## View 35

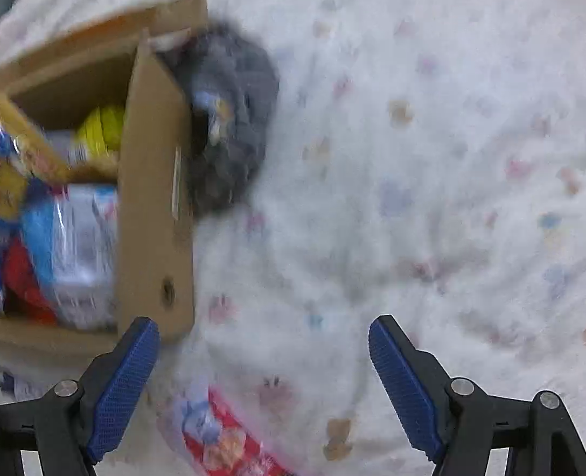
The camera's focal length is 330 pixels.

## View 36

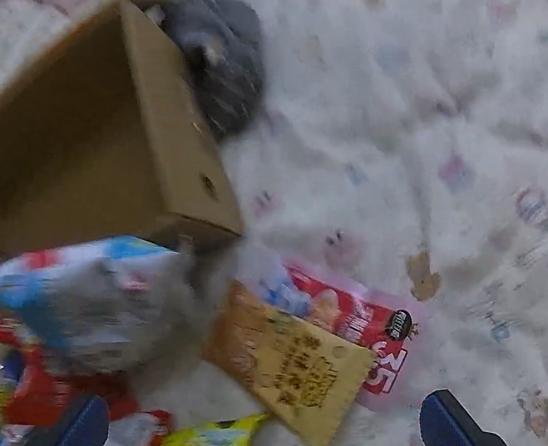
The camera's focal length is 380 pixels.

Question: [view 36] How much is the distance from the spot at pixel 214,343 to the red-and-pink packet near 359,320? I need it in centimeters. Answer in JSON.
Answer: {"result_cm": 9.1}

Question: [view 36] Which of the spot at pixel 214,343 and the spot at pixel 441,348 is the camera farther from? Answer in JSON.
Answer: {"result": "spot at pixel 214,343"}

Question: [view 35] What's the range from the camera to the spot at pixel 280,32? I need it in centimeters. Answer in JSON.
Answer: {"result_cm": 32.9}

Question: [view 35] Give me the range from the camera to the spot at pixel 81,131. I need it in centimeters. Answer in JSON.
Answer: {"result_cm": 19.2}

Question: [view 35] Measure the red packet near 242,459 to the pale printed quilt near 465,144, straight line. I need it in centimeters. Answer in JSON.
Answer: {"result_cm": 27.5}

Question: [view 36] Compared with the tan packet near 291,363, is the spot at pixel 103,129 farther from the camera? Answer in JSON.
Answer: {"result": true}

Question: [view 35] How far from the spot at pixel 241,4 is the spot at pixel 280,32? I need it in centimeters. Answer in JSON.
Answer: {"result_cm": 11.0}

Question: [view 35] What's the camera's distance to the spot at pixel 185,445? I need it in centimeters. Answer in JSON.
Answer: {"result_cm": 18.1}

